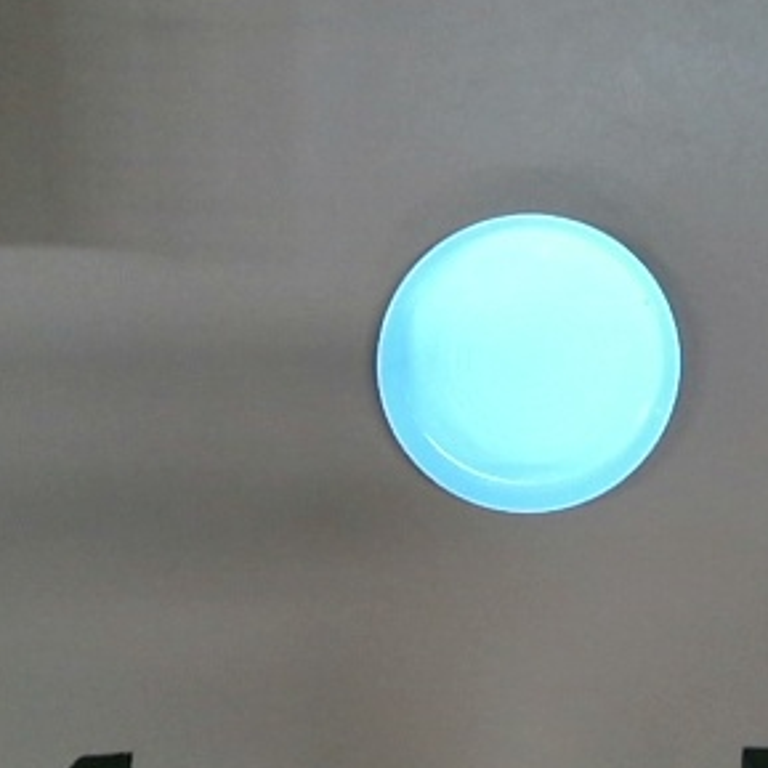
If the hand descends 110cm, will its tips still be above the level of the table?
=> No.
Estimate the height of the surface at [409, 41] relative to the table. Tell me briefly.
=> It's 0.0cm up.
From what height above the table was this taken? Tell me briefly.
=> It's 63.0cm up.
